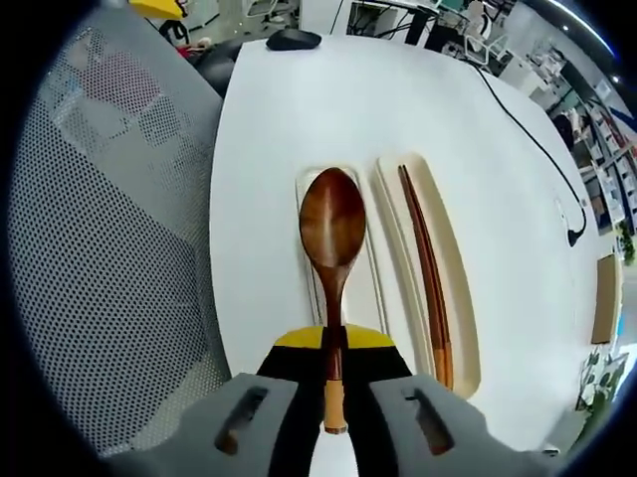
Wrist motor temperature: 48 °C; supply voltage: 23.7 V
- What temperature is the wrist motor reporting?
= 48 °C
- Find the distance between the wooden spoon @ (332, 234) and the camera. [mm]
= 124
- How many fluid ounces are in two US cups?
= 16 fluid ounces
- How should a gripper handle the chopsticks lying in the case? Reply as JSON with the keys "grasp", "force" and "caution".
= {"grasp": "pinch both sticks together near the middle", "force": "gentle", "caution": "keep them parallel so neither slips or rolls away"}
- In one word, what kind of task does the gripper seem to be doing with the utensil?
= Packing
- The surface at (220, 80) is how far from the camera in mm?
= 235
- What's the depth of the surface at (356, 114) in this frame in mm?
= 217
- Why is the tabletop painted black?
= It isn't; the tabletop is white.
